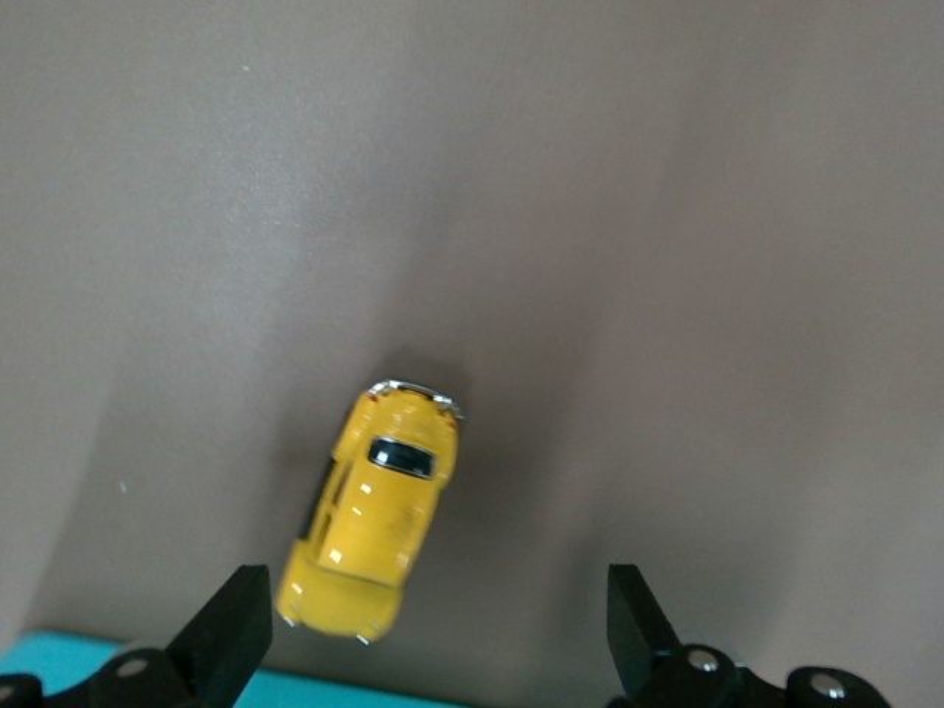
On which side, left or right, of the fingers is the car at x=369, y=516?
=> Left
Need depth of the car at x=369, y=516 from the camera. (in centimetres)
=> Approx. 21.2 centimeters
